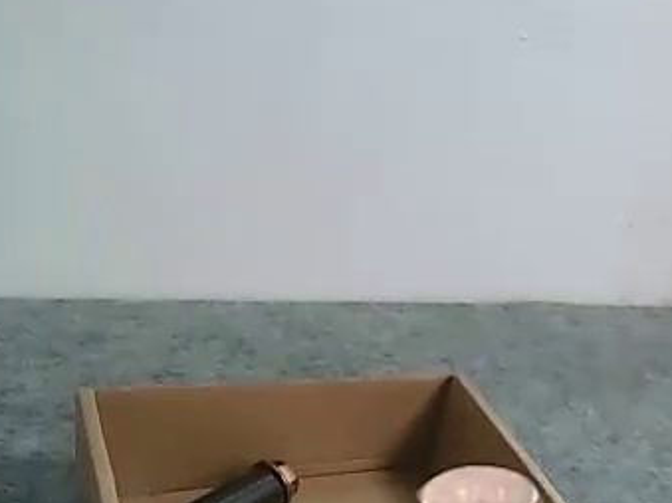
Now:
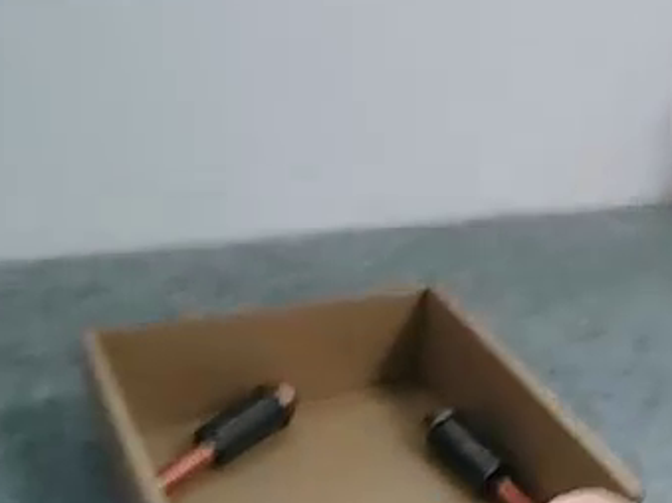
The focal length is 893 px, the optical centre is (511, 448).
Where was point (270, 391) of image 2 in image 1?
[272, 467]
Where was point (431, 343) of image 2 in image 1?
[447, 432]
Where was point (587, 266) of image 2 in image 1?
[612, 364]
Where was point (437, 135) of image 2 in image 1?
[472, 215]
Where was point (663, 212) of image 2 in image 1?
out of view
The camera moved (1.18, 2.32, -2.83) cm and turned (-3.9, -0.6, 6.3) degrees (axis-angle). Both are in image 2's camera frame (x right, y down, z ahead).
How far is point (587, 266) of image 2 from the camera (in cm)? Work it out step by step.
Same point in image 1: (612, 364)
Lens distortion: small
Without the rotation = (612, 364) rotated by (3.9, 0.6, -6.3) degrees = (609, 291)
Disparity in y = 291 − 266 = 25 px
Pixels from centre = 291 − 448 = -157 px
Depth = (focal length × move down − pixels from centre × move ahead) / disparity = (893 × 2.32 − (-157) × (-2.83)) / 25 = (2071.76 − 444.31) / 25 = 1627.45 / 25 = 65.1 cm
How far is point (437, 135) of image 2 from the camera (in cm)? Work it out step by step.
Same point in image 1: (472, 215)
Lens distortion: small
Without the rotation = (472, 215) rotated by (3.9, 0.6, -6.3) degrees = (451, 154)
Disparity in y = 154 − 135 = 19 px
Pixels from centre = 154 − 448 = -294 px
Depth = (focal length × move down − pixels from centre × move ahead) / disparity = (893 × 2.32 − (-294) × (-2.83)) / 19 = (2071.76 − 832.02) / 19 = 1239.74 / 19 = 65.2 cm
